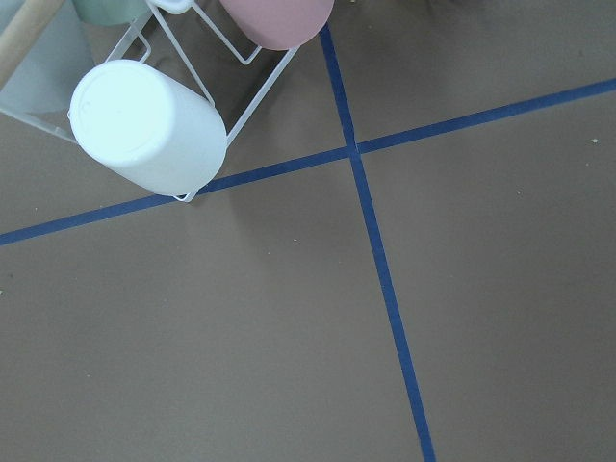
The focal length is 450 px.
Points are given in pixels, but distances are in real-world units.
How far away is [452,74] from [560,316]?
229 mm

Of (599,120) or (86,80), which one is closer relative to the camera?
(86,80)

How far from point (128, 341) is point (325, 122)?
0.885 ft

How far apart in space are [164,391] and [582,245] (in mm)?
392

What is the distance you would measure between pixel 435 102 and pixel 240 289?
0.24 metres

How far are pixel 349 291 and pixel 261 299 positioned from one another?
0.08 m

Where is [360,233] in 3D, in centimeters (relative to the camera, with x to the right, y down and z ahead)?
(4.7, 0.0, 39.7)

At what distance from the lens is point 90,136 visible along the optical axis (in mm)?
244

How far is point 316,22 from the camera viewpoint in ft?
1.04

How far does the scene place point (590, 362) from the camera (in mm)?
380

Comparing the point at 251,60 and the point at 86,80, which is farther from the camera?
the point at 251,60

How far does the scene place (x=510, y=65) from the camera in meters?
0.39

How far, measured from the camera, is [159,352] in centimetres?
41.0

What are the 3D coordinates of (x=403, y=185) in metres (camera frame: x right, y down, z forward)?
(0.085, -0.042, 0.395)

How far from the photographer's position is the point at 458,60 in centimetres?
39.3

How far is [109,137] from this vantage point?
24.3cm

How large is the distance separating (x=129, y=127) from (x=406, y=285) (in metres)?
0.26

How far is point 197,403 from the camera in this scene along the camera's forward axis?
406 mm

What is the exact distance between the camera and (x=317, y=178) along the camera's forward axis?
1.316ft

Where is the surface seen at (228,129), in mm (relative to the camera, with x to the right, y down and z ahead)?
(-72, -94, 407)
